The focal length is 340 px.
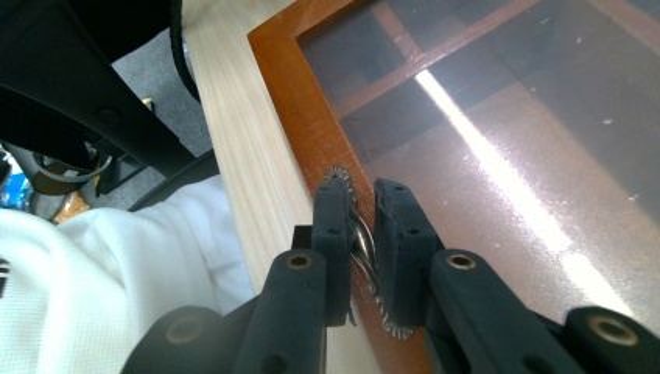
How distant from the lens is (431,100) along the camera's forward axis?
196 millimetres

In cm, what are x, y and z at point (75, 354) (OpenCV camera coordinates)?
(-16.3, 10.8, 21.6)

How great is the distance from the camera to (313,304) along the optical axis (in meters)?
0.060

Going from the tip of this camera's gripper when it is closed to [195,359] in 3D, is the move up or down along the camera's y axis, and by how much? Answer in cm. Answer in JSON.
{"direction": "down", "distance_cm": 2.1}

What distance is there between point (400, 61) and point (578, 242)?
0.137 metres

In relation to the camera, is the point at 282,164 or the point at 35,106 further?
the point at 35,106

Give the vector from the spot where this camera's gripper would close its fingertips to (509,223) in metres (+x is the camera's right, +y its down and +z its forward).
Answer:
(0.077, 0.011, 0.048)

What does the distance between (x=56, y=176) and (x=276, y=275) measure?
1.759 metres

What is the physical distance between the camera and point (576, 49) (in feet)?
0.579

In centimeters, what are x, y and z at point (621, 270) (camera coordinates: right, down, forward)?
(10.8, 3.1, 12.4)

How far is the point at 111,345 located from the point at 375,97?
23.8 cm

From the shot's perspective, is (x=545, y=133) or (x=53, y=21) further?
(x=53, y=21)

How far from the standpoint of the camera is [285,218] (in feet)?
0.677

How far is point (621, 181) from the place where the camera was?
0.142 metres

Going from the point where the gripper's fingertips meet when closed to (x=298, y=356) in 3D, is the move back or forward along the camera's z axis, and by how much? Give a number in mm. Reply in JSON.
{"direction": "back", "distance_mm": 62}

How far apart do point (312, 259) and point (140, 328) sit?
8.81 inches

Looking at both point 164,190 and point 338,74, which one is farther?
point 164,190

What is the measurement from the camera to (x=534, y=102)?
0.576 feet

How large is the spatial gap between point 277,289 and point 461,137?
0.498ft

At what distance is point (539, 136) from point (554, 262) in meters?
0.065

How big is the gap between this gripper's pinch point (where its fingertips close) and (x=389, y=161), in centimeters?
8.7

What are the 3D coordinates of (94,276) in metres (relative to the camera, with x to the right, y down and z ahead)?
(-0.176, 0.067, 0.251)

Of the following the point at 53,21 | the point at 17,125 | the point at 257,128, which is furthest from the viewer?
the point at 17,125

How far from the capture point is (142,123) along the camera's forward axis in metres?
0.428

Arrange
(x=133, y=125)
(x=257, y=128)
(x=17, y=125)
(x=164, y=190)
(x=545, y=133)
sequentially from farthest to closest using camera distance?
(x=17, y=125)
(x=164, y=190)
(x=133, y=125)
(x=257, y=128)
(x=545, y=133)

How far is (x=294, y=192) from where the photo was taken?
8.30 inches

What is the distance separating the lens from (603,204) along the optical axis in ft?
0.463
